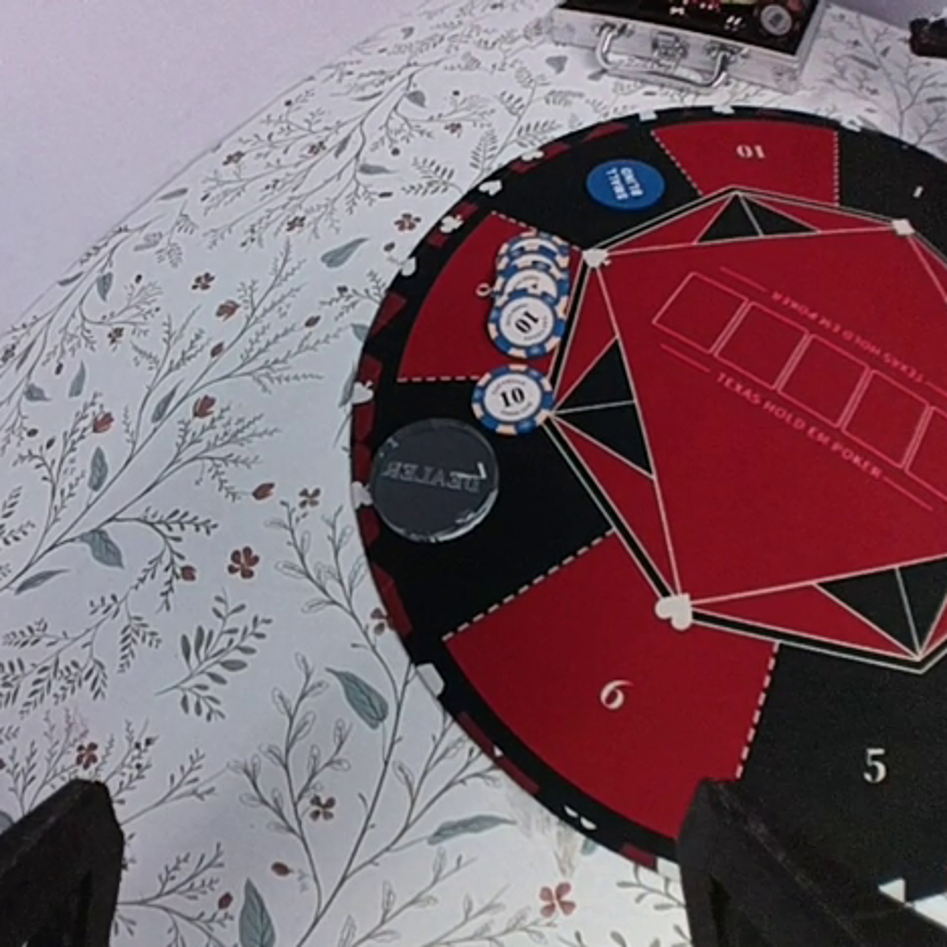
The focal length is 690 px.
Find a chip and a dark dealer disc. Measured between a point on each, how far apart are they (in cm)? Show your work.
Chip: pixel (512, 403), depth ≈ 33.0 cm
Dark dealer disc: pixel (436, 466), depth ≈ 31.8 cm
Difference in the image plane ≈ 4.9 cm
Depth difference = 33.0 − 31.8 = 1.2 cm
Straight-line distance = √(difference in the image plane² + depth difference²) = √(4.9² + 1.2²) = 5.0 cm
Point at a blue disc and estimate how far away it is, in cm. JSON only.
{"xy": [626, 183], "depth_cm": 38.3}
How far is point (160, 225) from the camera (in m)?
0.490
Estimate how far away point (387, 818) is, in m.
0.257
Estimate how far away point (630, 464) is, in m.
0.302
